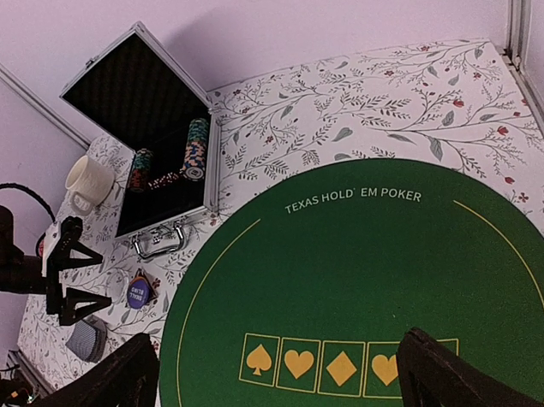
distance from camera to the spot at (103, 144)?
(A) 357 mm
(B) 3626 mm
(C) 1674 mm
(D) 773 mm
D
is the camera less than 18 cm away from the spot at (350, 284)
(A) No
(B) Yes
A
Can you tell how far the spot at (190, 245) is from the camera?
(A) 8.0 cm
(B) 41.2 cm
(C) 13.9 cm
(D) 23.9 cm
B
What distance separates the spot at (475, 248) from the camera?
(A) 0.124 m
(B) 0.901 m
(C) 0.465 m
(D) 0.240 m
D
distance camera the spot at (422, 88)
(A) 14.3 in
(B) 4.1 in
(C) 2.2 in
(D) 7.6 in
A
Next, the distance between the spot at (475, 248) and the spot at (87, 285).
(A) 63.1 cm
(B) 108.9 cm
A
